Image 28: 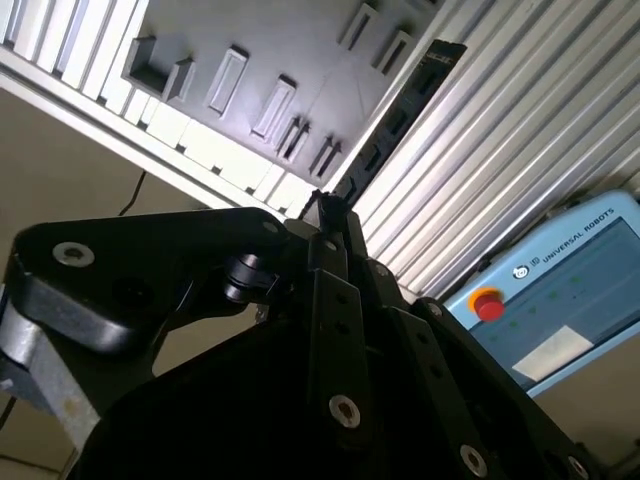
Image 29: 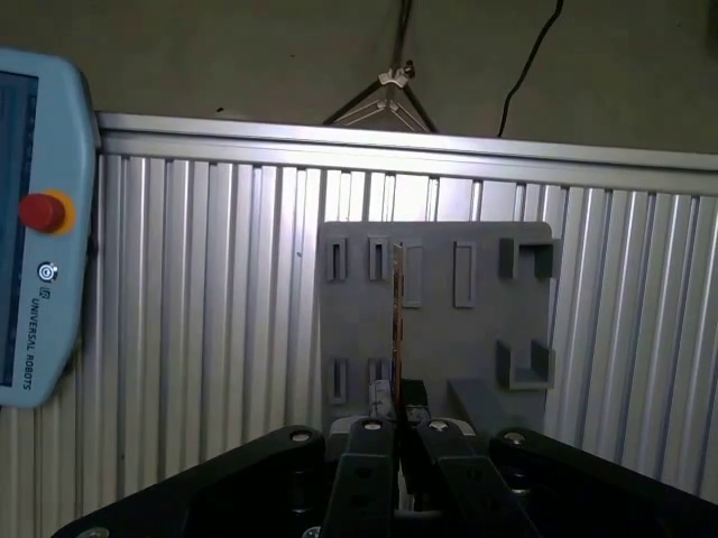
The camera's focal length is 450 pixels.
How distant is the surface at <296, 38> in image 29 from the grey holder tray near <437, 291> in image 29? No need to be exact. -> 961 mm.
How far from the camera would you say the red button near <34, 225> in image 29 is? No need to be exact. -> 340 mm.
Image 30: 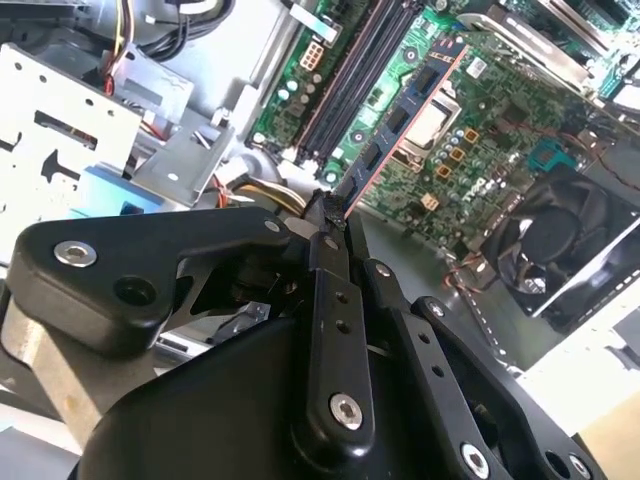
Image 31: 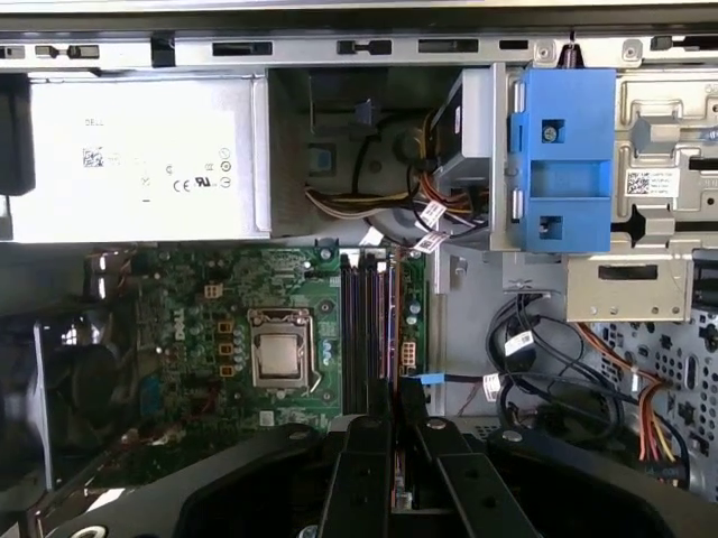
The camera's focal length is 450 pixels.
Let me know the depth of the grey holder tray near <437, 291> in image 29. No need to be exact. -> 396 mm.
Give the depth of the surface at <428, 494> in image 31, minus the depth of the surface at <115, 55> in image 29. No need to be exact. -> -1014 mm.
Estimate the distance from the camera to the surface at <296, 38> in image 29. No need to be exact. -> 1105 mm.
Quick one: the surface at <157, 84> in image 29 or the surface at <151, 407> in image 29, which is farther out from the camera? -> The surface at <157, 84> in image 29.
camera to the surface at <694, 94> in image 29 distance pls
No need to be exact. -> 1121 mm.
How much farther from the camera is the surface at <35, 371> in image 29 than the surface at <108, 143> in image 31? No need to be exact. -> 158 mm.
